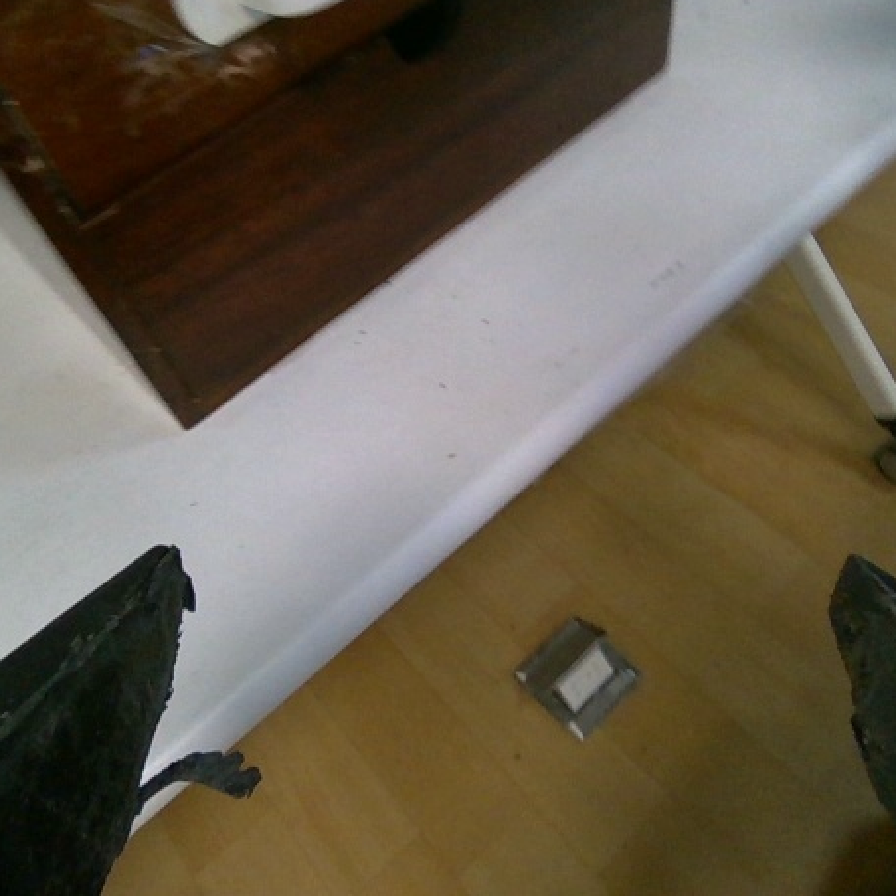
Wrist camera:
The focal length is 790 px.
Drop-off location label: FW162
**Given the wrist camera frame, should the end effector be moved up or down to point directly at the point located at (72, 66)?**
up

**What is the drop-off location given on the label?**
FW162

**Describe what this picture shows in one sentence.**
A dark brown wooden box-like object sits on a white surface above a light wood floor, where a small grey square fitting can be seen, with two worn black gripper fingers at the sides of the view.

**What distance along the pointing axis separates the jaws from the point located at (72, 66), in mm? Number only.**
190

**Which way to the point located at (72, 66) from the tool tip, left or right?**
left

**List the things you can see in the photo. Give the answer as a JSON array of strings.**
["dark brown wooden box-like object", "white surface", "white object at the top edge", "light wood floor", "small grey square fitting on the floor", "white leg", "two black gripper fingers"]

